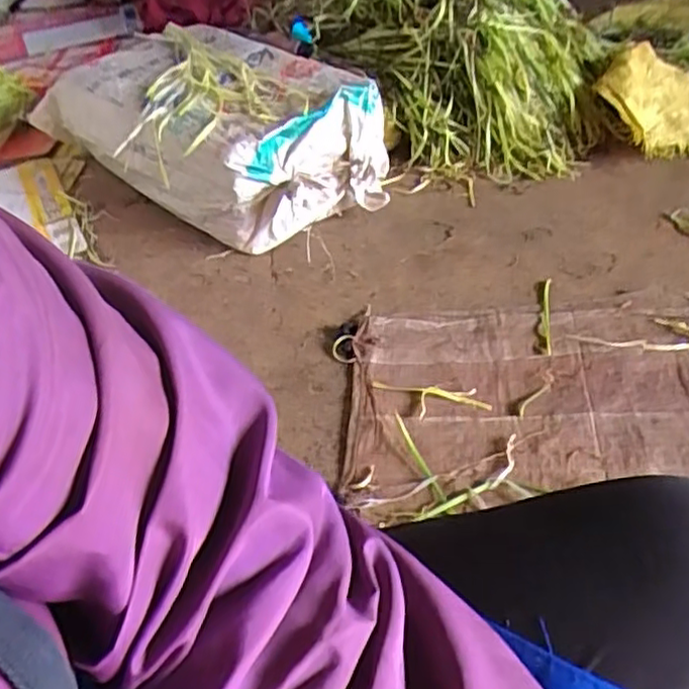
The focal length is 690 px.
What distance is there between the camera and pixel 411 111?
4.515 ft

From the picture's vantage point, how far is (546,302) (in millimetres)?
1039

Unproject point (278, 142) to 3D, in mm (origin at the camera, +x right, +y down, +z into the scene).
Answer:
(-109, -331, 1142)

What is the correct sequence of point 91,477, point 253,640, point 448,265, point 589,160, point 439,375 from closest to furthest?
point 91,477
point 253,640
point 439,375
point 448,265
point 589,160

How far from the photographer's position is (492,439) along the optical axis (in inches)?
34.50

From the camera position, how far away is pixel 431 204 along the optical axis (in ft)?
4.297

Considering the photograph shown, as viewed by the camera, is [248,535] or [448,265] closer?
[248,535]

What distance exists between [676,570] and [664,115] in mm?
1233

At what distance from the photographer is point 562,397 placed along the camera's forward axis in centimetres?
91.3

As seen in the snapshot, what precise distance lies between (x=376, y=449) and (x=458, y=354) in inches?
8.05

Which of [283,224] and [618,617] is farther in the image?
[283,224]

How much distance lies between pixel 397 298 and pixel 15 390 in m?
0.947

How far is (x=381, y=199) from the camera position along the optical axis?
4.044ft

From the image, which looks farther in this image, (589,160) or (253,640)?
(589,160)

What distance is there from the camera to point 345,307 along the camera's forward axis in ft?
3.665

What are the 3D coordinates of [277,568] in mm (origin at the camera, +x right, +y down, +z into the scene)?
(-24, 79, 245)

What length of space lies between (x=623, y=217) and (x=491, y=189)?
0.794ft

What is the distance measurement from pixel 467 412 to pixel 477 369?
0.078 meters

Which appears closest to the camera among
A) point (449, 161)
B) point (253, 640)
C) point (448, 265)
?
point (253, 640)

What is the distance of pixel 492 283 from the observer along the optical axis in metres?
1.123

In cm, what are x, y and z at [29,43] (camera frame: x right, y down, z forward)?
(-103.5, -98.8, 228.4)

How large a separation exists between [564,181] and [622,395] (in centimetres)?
54.2

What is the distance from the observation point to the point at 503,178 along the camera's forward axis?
4.312ft
